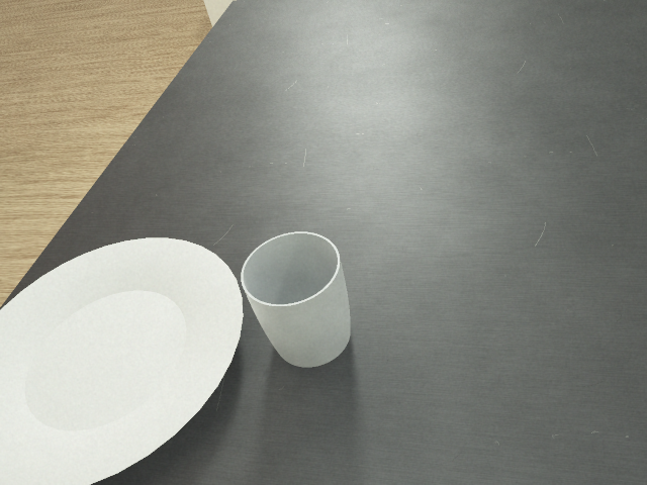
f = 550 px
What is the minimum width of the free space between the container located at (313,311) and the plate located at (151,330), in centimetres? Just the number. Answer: 1.3
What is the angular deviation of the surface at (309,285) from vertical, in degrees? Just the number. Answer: 5
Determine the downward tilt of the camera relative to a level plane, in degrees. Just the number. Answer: 43
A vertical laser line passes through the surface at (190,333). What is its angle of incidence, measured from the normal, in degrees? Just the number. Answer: 25
